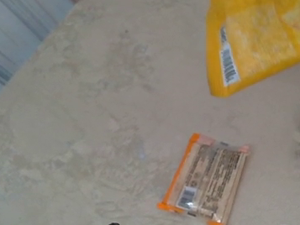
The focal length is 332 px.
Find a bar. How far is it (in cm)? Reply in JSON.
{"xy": [206, 181], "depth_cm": 36.1}
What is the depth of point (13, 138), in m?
0.515
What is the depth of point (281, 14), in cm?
24.9
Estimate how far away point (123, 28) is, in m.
0.552
